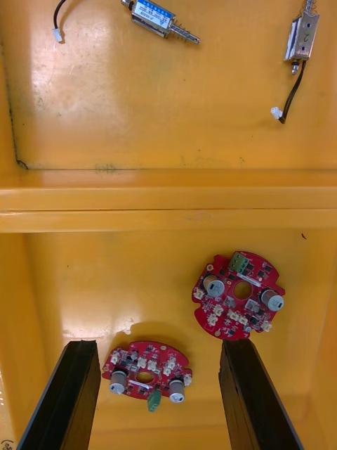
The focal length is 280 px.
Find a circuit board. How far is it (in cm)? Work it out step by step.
Position in the image: (222, 313)
Edges: (216, 336), (260, 255)
Apparent span = √((260 - 216)² + (336 - 255)²) = 92 px
True span ≈ 9.1 cm
Distance from the camera = focal length × true span / apparent span = 280 × 9.1 / 92 = 27.7 cm
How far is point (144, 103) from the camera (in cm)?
22.6
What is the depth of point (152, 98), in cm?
22.5
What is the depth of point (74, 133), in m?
0.229
